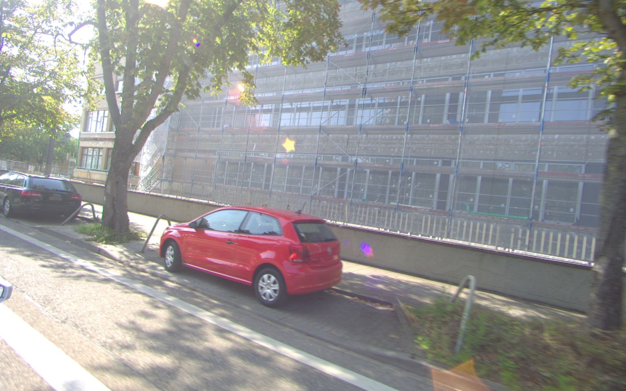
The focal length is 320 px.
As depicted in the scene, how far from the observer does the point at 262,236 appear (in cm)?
517

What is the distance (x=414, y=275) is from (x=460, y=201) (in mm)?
7953

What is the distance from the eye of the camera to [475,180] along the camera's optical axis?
14.4 meters

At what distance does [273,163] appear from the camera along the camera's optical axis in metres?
20.6

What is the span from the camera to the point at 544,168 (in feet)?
43.4

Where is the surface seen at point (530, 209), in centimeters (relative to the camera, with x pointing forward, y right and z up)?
(1340, 900, -20)

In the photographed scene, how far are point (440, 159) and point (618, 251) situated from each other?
1392cm

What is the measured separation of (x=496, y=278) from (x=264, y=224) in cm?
554

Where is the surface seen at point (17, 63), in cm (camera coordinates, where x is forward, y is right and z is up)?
(971, -896, 409)

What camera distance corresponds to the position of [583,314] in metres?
6.42

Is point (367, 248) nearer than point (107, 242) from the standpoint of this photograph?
No

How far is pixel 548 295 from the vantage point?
22.5ft

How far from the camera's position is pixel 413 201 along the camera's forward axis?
1584cm

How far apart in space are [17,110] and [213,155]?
12.6 m

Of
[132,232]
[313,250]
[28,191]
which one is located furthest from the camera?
[28,191]

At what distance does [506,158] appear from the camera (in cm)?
1531

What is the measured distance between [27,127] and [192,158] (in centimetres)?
1049

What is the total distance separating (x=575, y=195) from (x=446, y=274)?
28.4 ft

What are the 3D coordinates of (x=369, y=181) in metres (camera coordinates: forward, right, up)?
(17.05, 2.93, 1.20)

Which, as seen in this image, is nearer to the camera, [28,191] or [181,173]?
[28,191]

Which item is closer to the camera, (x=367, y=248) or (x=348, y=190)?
(x=367, y=248)

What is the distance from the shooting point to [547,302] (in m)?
6.88

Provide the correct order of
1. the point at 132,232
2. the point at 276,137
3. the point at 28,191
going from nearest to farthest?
1. the point at 132,232
2. the point at 28,191
3. the point at 276,137
